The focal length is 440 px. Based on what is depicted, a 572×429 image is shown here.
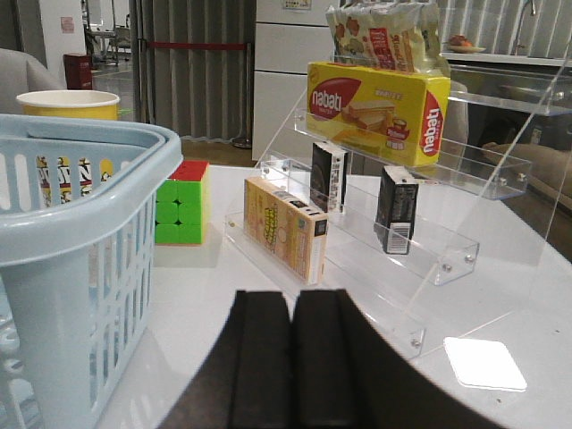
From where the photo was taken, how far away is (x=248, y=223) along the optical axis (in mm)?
596

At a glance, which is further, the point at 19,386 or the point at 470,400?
the point at 470,400

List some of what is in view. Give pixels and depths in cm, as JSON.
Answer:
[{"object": "yellow nabati box", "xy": [375, 107], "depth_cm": 48.4}, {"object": "tan box", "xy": [286, 228], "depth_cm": 51.0}]

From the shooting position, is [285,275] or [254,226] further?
[254,226]

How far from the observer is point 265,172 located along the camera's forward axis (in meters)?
0.614

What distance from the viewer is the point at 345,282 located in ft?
1.693

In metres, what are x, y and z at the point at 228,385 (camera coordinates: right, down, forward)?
(-0.010, 0.032, 0.078)

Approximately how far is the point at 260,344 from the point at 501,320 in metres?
0.455

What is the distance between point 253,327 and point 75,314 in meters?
0.185

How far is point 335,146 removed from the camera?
51.2cm

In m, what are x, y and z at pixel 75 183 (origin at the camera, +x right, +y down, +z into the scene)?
(-0.187, -0.018, 0.400)

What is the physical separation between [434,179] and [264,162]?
0.819ft

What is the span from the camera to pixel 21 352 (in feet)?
0.782

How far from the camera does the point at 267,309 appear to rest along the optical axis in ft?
0.346

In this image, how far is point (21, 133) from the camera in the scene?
0.394 meters

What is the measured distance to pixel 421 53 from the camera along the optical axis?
0.481 meters

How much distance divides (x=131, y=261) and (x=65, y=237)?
12.4cm

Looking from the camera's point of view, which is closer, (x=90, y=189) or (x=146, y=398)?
(x=146, y=398)
